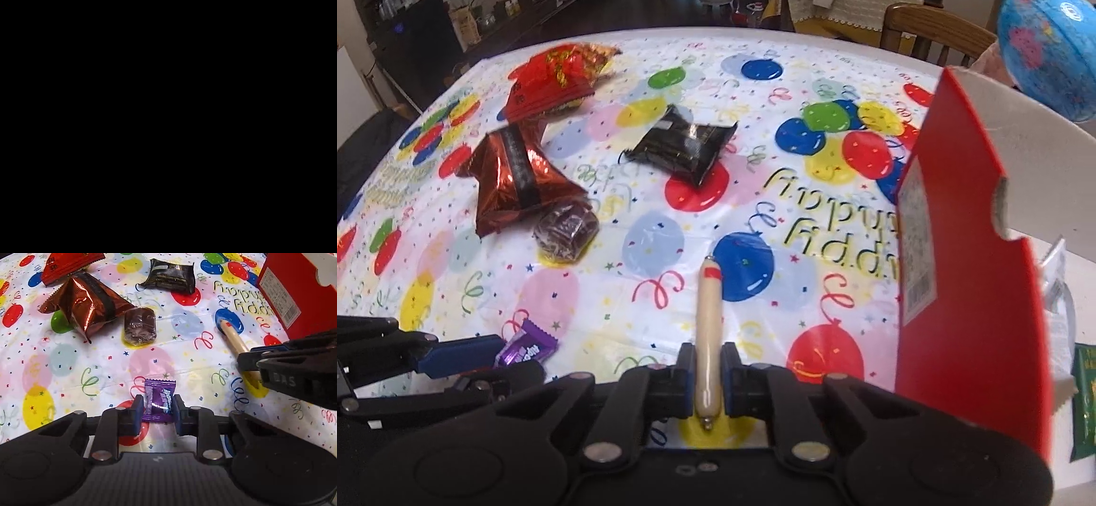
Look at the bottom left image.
How wide is the round brown wrapped cake at column 140, row 326, for grasping purposes? Probably around 3.3 cm.
Which object lies further away from the lens, the black packet at column 172, row 275 or the copper foil bag at column 88, row 304? The black packet sits farther back.
Compute the depth of the round brown wrapped cake at column 140, row 326 in camera coordinates. 18.8 cm from the camera.
